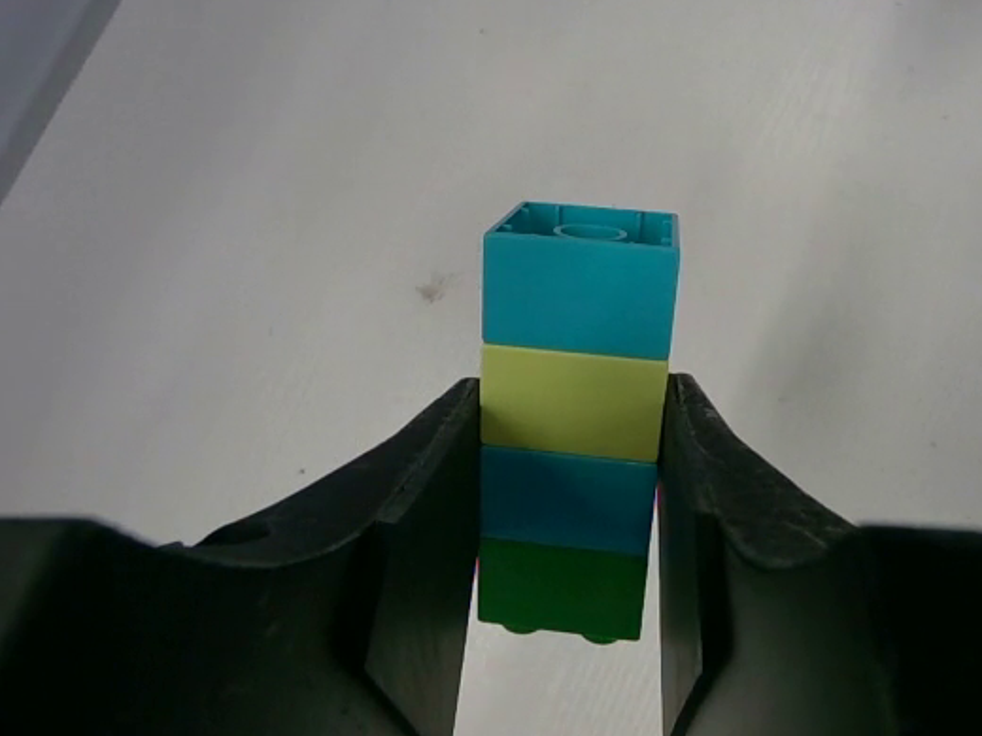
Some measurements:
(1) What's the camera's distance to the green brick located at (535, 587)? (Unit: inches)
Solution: Roughly 5.4in from the viewpoint.
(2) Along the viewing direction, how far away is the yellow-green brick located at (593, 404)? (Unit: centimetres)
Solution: Estimated at 12.4cm.
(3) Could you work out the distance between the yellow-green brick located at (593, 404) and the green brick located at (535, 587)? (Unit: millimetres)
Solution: It comes to 40mm.
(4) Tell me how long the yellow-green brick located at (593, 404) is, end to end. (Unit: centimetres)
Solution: That's around 3.1cm.
